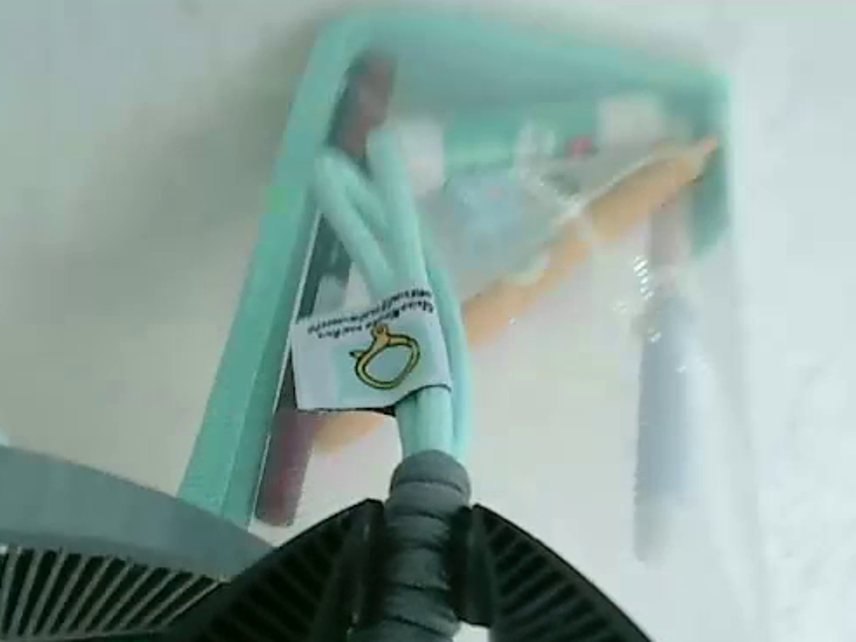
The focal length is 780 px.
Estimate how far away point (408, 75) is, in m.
0.251
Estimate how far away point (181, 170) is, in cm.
24.0
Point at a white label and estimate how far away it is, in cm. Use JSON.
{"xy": [365, 356], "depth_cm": 15.3}
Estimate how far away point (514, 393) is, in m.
0.269
